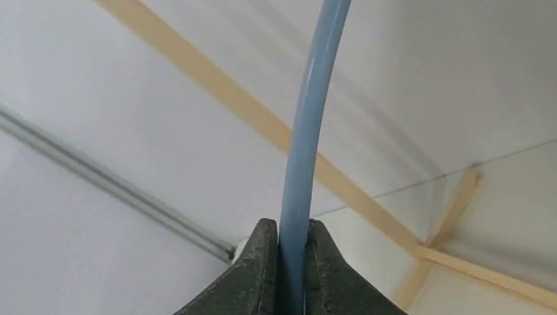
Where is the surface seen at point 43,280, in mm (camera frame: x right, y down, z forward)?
(-396, 209, 858)

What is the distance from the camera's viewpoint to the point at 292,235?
0.392 ft

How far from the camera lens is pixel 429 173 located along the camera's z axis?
738 millimetres

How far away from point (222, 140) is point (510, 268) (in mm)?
453

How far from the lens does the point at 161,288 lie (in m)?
0.99

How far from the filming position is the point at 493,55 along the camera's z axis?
1.801ft

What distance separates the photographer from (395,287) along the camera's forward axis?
2.232 feet

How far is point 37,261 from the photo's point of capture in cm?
86.1

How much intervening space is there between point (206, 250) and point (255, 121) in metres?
0.64

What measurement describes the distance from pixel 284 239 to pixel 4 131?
89.8cm

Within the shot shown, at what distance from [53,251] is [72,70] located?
0.33 meters

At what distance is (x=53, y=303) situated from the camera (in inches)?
33.71

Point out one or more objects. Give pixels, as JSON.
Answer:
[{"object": "thin light-blue curved hanger", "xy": [325, 65]}]

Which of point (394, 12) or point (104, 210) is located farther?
point (104, 210)

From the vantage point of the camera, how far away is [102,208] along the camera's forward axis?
96.3cm

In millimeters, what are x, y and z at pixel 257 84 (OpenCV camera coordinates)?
(-28, -97, 679)

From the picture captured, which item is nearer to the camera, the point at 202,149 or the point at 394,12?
the point at 394,12

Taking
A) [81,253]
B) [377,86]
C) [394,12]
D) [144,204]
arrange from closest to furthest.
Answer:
[394,12] < [377,86] < [81,253] < [144,204]
